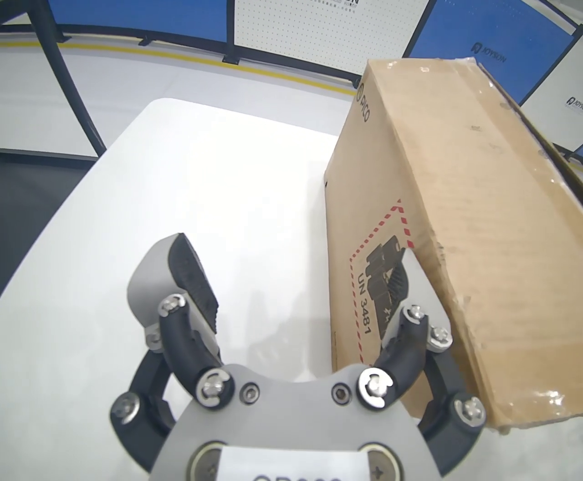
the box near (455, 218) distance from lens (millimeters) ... 115
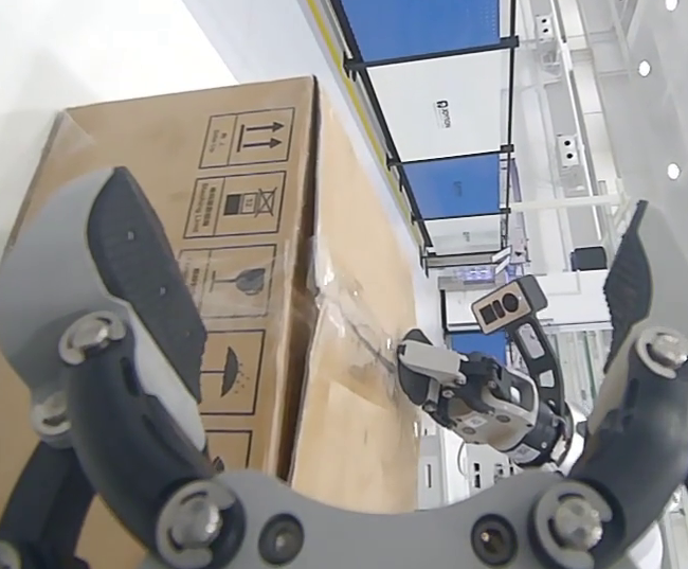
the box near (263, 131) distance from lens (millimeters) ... 240
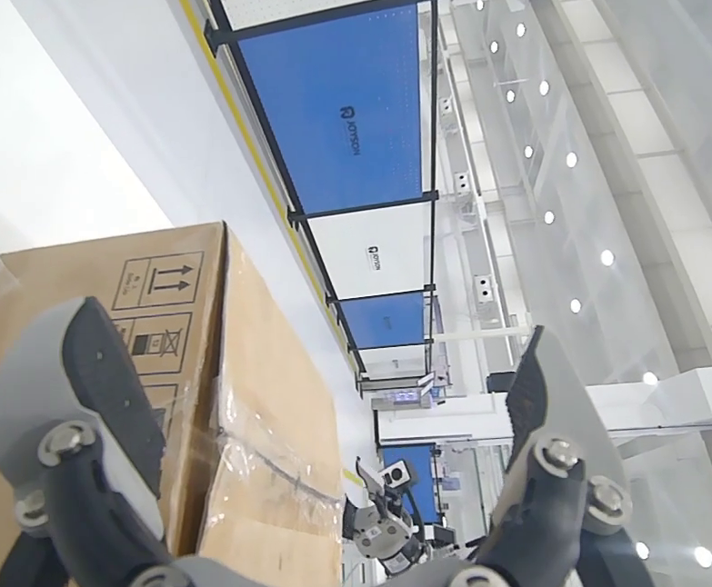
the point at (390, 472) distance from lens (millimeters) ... 637
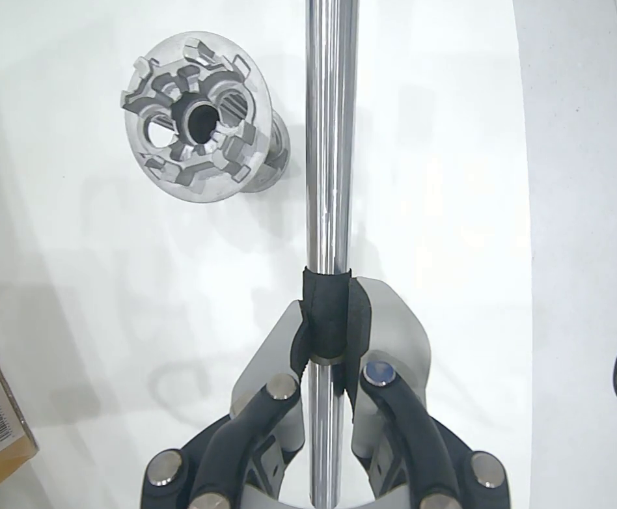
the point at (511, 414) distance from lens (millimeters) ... 168
